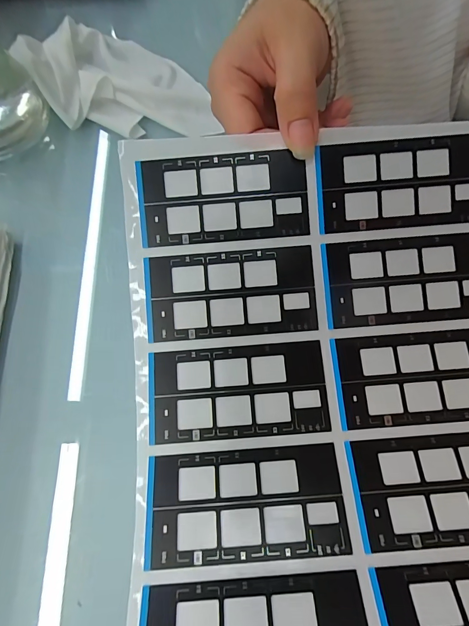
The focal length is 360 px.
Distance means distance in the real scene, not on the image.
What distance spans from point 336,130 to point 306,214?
0.04m

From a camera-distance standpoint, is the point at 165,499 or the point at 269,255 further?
the point at 269,255

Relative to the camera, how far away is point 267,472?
0.17m

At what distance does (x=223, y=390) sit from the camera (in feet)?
0.61

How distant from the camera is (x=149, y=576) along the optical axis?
156 mm

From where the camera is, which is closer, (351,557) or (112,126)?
(351,557)

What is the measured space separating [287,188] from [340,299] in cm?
6.6

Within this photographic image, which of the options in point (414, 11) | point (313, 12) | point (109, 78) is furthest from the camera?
point (109, 78)

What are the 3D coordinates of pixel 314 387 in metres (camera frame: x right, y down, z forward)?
(0.041, 0.038, 0.184)

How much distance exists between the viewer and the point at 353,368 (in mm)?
187

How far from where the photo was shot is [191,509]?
167 mm

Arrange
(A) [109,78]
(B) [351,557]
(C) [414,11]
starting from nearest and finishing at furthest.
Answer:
1. (B) [351,557]
2. (C) [414,11]
3. (A) [109,78]

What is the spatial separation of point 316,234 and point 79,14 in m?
0.37

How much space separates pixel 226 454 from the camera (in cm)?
17.7

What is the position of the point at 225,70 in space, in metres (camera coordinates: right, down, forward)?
(-0.005, -0.127, 0.188)

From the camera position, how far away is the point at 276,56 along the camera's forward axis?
0.18 metres

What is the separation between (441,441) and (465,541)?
0.04m

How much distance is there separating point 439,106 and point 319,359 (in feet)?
0.69

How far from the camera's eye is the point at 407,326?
0.620 ft

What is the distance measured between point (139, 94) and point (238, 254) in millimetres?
181

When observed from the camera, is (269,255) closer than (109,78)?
Yes

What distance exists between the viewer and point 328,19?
0.18m

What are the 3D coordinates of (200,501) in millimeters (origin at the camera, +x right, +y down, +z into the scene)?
(-16, 87, 168)
